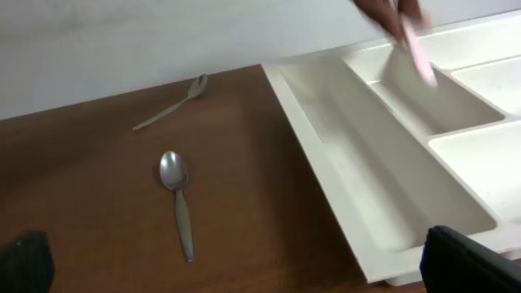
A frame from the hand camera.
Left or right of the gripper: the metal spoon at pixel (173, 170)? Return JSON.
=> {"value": "left"}
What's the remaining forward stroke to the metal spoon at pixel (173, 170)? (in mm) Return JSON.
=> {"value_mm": 259}
